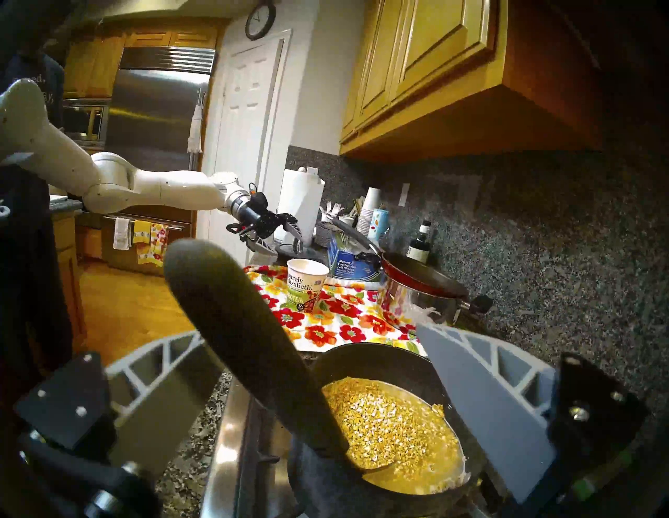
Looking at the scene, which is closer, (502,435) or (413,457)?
(502,435)

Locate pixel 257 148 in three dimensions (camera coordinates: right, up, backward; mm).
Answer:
(-492, 728, -1657)

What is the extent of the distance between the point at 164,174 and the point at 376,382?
0.64 metres

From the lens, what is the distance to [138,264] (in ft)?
7.33

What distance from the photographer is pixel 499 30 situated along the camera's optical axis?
287 millimetres

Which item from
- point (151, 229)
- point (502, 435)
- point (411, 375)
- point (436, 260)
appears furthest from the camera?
point (151, 229)

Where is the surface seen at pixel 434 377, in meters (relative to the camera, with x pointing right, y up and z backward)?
(0.101, -0.117, -0.235)

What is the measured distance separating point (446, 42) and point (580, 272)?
0.50 m

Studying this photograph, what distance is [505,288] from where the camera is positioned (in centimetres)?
56.9

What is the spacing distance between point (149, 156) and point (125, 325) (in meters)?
1.43

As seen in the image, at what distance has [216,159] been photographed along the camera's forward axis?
6.506ft

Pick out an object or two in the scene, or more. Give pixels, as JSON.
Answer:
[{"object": "slim dark grey spoon", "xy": [252, 343]}]

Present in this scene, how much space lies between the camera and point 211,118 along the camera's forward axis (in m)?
2.00

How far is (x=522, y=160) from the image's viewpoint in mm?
557

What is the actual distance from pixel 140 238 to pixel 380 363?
260.3 centimetres

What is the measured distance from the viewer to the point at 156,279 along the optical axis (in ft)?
7.46

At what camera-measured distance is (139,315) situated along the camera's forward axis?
171.9 centimetres

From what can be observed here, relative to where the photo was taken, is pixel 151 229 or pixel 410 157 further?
pixel 151 229
